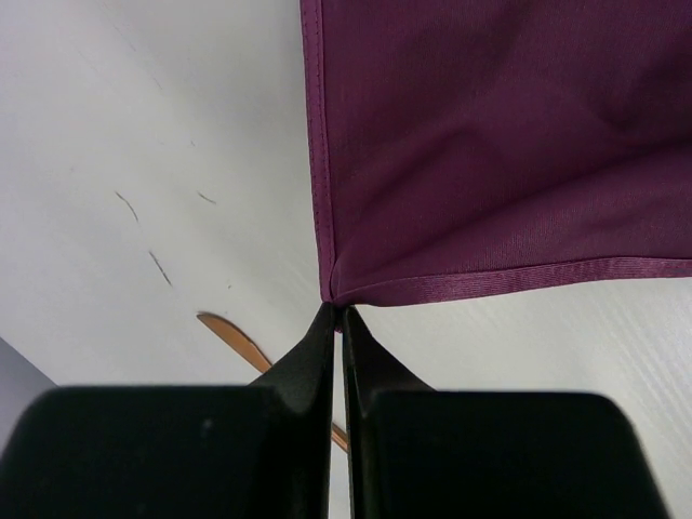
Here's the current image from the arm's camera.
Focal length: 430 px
(1) Which object, pixel (x=258, y=344) or pixel (x=553, y=188), has more distance to the camera? Return JSON.
Solution: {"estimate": "pixel (x=258, y=344)"}
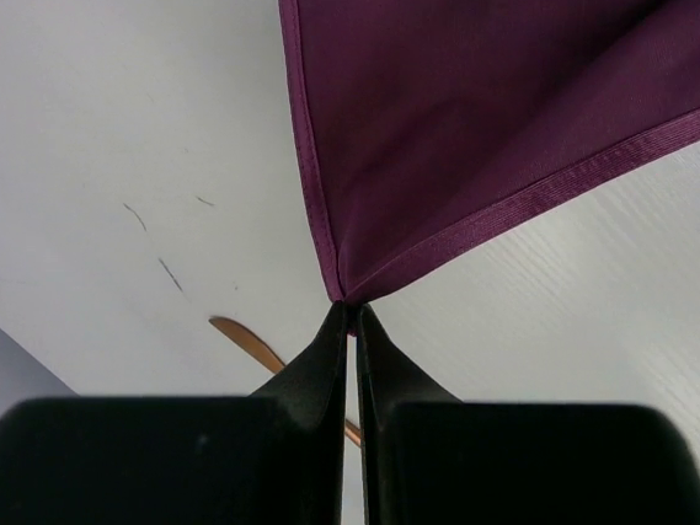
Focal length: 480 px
(2) Which object, pixel (x=163, y=10) or pixel (x=404, y=149), has more distance to the camera? Return JSON.
Solution: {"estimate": "pixel (x=163, y=10)"}
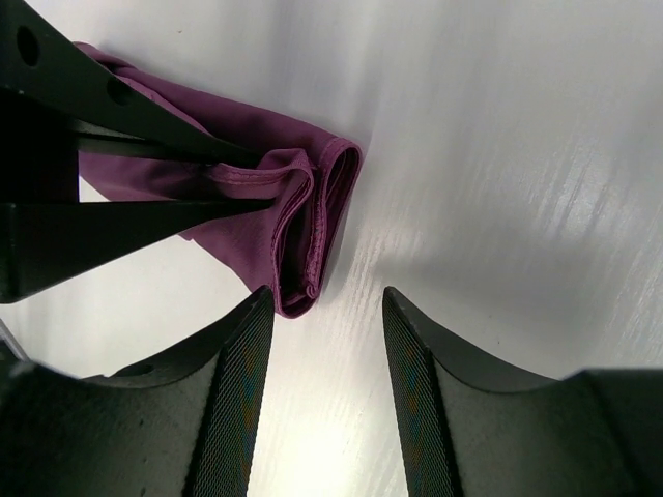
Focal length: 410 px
(3) Which object, pixel (x=535, y=362) or pixel (x=44, y=48), has more distance to the camera? Return JSON.
Solution: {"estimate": "pixel (x=535, y=362)"}
